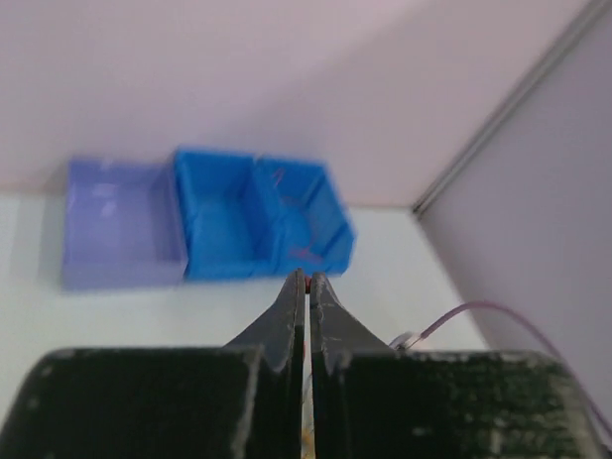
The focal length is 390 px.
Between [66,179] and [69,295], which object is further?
[66,179]

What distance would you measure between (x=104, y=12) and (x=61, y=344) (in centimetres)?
45.0

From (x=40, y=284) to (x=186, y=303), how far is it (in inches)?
8.36

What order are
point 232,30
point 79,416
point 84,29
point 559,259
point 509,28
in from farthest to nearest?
point 559,259, point 509,28, point 232,30, point 84,29, point 79,416

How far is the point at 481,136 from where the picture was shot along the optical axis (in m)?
0.94

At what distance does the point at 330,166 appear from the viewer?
2.902 feet

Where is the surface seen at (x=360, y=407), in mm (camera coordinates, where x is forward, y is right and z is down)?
(33, 5, 15)

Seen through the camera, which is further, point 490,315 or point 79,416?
point 490,315

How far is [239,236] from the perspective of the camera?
2.556 feet

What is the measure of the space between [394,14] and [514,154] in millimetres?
455

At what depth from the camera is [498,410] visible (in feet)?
0.10

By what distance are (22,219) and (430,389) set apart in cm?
75.8

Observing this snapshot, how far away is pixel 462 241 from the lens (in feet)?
3.30

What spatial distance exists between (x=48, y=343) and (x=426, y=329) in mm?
662

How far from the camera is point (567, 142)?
78.2cm

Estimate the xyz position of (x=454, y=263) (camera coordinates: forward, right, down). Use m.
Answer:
(1.025, 0.398, 0.090)

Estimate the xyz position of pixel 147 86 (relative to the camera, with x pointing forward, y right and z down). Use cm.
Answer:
(60.6, -24.7, -22.2)

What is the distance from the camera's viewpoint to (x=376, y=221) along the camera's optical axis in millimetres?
997

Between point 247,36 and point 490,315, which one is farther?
point 490,315

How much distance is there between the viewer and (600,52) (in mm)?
732

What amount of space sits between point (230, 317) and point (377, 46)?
0.53 m

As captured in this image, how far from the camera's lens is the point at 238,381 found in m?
0.03

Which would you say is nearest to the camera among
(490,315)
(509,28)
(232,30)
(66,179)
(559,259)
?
(232,30)
